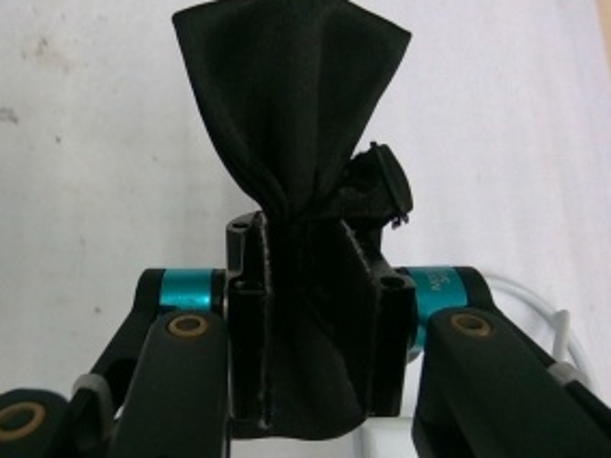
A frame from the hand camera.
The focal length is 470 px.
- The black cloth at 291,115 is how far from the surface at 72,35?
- around 5.8 inches
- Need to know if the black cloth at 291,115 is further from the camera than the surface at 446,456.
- yes
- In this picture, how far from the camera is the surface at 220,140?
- around 3.5 inches
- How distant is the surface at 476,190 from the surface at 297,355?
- around 7.5 inches
